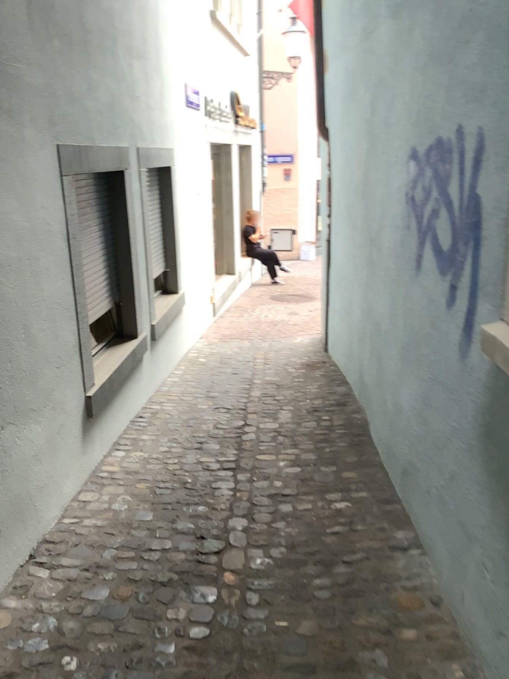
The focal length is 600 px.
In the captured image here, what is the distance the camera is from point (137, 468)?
3464 mm

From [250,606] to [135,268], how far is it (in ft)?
8.51

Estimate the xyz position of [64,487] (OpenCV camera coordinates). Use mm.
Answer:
(-938, 733, 2970)

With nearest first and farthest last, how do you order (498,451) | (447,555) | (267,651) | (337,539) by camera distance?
(498,451) < (267,651) < (447,555) < (337,539)

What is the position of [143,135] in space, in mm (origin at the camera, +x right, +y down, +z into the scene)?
(-817, -1495, 4357)

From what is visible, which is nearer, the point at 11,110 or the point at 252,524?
the point at 11,110

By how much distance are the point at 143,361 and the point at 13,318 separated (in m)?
2.01

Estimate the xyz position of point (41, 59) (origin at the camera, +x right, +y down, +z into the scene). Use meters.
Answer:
(-0.96, -1.27, 2.68)

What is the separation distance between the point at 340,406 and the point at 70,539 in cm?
229

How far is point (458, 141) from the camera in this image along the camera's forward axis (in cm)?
212

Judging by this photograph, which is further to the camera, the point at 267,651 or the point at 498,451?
the point at 267,651

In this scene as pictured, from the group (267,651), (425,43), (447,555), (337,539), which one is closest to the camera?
(267,651)

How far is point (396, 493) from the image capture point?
121 inches

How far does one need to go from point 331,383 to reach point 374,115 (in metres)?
2.23

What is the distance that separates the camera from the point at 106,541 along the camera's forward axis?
2746 millimetres

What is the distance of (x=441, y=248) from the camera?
94.2 inches

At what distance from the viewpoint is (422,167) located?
2.59m

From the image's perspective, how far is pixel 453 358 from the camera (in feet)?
7.56

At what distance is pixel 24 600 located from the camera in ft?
7.67

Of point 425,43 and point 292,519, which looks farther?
point 292,519

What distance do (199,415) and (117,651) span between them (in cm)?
228

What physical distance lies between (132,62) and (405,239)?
241 centimetres

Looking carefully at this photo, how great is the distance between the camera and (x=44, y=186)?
2.71 m
